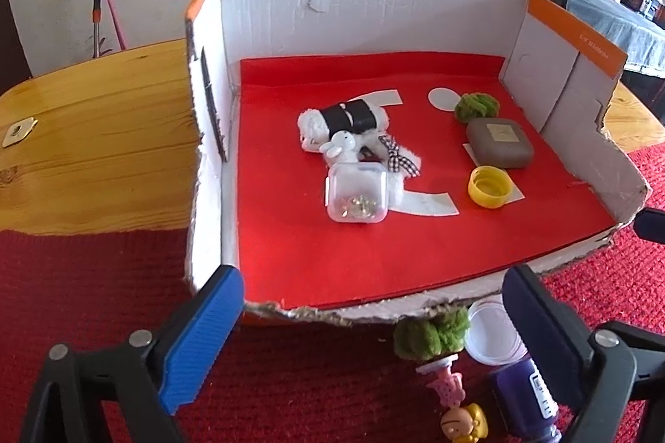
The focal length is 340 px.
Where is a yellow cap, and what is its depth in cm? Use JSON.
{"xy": [491, 183], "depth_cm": 22.9}
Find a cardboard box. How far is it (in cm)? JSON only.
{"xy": [372, 7], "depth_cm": 25.8}
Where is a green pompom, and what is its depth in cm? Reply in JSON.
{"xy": [475, 106], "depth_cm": 26.1}
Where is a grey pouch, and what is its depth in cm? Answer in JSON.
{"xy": [500, 150], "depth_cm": 23.5}
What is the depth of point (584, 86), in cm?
23.2
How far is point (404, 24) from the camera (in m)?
0.276
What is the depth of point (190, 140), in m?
0.235
